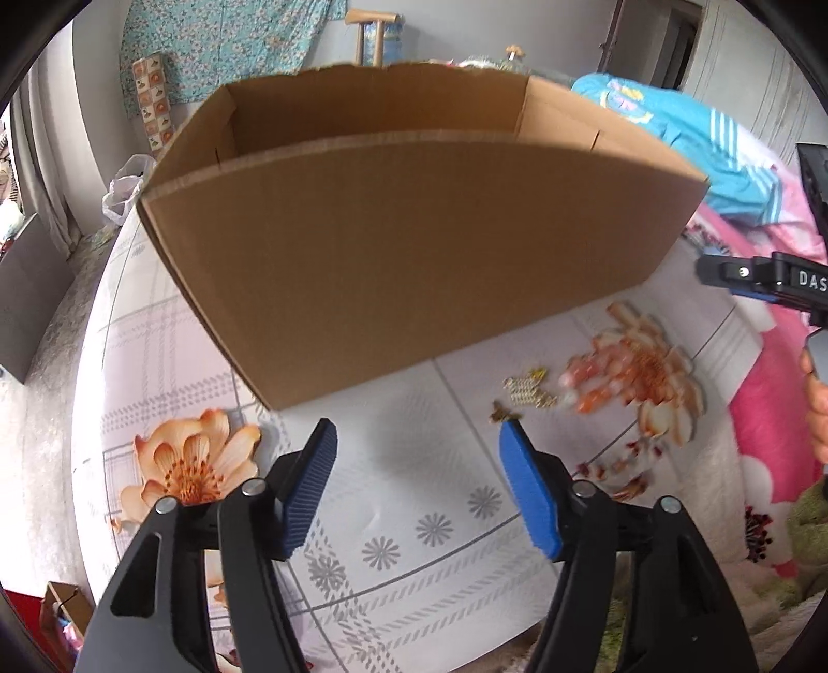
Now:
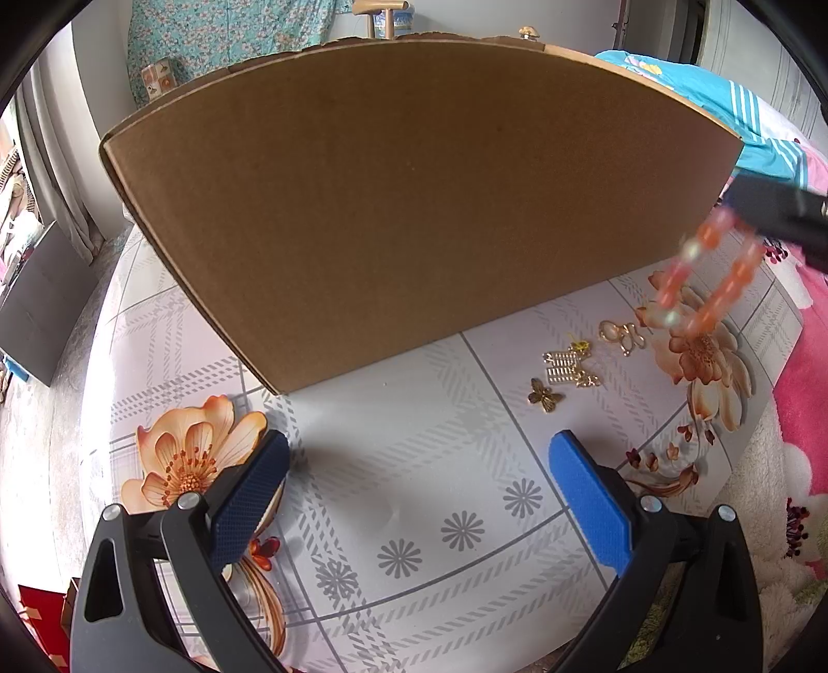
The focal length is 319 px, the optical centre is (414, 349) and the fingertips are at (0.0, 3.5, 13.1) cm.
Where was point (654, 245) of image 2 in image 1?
[615, 278]
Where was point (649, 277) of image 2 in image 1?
[607, 308]
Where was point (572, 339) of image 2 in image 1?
[531, 366]
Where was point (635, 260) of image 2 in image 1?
[596, 292]
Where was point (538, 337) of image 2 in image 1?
[501, 364]
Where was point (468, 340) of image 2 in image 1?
[438, 366]
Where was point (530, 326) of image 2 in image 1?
[494, 355]
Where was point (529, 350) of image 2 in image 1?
[492, 375]
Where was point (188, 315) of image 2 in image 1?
[180, 329]
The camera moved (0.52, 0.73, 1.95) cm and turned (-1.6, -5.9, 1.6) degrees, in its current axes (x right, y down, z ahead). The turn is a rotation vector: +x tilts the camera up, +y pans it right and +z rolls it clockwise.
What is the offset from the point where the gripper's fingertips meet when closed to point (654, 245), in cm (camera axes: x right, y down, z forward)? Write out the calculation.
Match in image 1: (615, 278)
Lens distortion: too large to triangulate
Depth ≈ 14.4 cm
Right of the camera ≈ 14.4 cm
Down from the camera ≈ -6.3 cm
From the fingertips = (right, down, depth) − fingertips = (14.4, -6.3, 14.4) − (0.0, 3.5, 13.1) = (14.4, -9.8, 1.3) cm
Between the fingers? no
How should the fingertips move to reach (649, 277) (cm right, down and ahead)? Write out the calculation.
Match in image 1: (607, 308)
Lens distortion: too large to triangulate
Depth ≈ 16.3 cm
Right of the camera ≈ 15.3 cm
Down from the camera ≈ -4.7 cm
From the fingertips = (right, down, depth) − fingertips = (15.3, -4.7, 16.3) − (0.0, 3.5, 13.1) = (15.3, -8.2, 3.2) cm
Between the fingers? no
